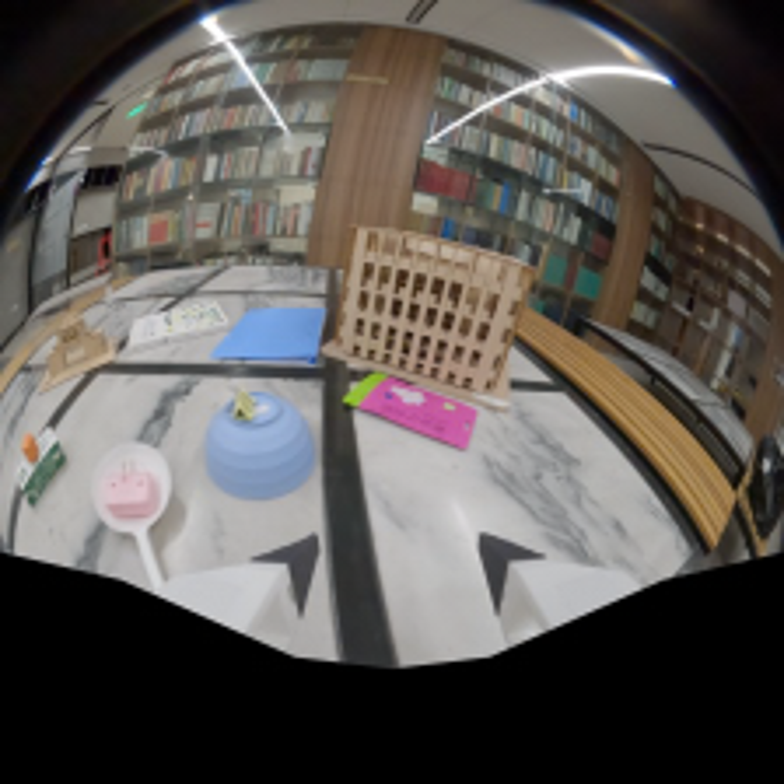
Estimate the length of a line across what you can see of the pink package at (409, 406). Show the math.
Real size: about 20.7 cm
Edge pixels: (355, 385), (469, 429)
Size in the image = sqrt((469 - 355)^2 + (429 - 385)^2) = 122 px
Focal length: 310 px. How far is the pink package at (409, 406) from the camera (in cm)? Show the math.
Distance from the camera = focal length * real size / size in the image = 310 * 20.7 / 122 = 52.6 cm
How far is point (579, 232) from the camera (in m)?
2.27
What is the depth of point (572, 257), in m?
2.44
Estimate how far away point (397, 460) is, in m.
0.40
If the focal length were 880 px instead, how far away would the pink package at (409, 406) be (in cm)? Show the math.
Distance from the camera = focal length * real size / size in the image = 880 * 20.7 / 122 = 149.3 cm
